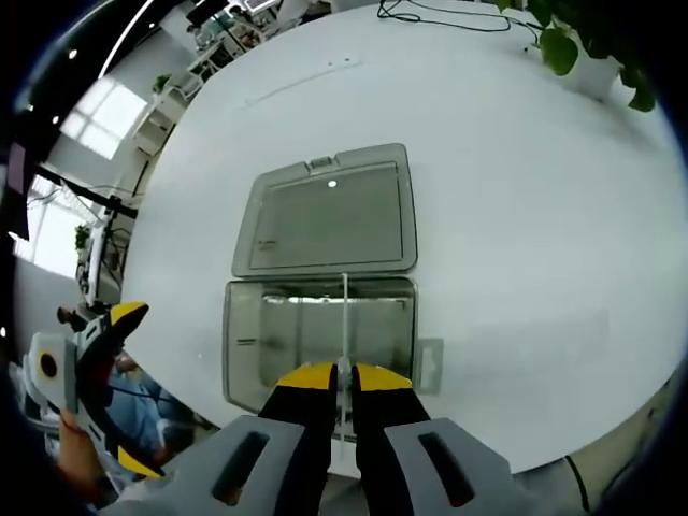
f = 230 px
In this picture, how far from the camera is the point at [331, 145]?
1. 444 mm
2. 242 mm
2.
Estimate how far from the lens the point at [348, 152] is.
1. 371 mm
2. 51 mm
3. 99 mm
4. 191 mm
4.
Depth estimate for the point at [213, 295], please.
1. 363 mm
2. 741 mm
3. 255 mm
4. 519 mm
3.
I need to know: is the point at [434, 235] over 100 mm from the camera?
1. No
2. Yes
2.
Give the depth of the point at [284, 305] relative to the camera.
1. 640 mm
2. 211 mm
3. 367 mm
2.
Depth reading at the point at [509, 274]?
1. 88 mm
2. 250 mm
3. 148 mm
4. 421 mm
3.
